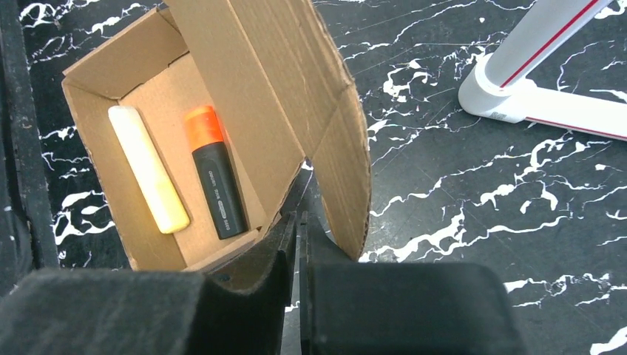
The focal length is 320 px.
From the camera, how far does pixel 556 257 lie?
24.0 cm

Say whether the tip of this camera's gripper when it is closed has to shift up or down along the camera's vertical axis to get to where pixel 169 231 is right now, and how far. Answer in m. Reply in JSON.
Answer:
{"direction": "down", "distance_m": 0.021}

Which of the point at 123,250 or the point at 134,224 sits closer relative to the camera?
the point at 134,224

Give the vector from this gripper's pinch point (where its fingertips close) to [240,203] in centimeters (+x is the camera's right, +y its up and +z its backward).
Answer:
(-5.0, 0.0, -10.3)

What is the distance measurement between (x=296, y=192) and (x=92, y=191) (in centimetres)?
17.9

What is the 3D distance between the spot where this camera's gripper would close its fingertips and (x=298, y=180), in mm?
118

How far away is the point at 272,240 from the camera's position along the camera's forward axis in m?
0.104

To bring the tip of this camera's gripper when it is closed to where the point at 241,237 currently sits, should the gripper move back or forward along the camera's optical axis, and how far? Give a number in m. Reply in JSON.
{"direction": "forward", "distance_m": 0.100}

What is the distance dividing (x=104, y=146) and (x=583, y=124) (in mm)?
361

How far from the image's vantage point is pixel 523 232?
24.5cm

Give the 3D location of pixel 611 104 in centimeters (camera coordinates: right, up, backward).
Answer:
(21.8, 5.6, -23.3)

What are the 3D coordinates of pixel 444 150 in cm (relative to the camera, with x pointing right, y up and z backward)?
(10.7, 2.5, -26.1)

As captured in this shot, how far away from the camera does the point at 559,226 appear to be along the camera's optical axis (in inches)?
9.61

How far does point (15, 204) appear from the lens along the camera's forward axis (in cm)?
28.5

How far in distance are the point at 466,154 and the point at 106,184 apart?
27.5 centimetres

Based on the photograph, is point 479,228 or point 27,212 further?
point 27,212

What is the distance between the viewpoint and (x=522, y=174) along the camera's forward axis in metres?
0.253

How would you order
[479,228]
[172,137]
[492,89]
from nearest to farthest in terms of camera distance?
[492,89] < [479,228] < [172,137]

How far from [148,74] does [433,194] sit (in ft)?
0.855

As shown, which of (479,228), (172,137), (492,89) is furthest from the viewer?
(172,137)

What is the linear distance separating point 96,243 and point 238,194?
5.17 inches

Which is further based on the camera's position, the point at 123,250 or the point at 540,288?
the point at 123,250

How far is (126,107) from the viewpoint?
0.263m

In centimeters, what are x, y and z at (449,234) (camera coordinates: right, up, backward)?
(10.6, -4.1, -24.9)

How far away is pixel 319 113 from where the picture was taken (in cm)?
9.4

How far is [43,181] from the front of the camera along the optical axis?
28.4cm

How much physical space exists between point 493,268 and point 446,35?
199mm
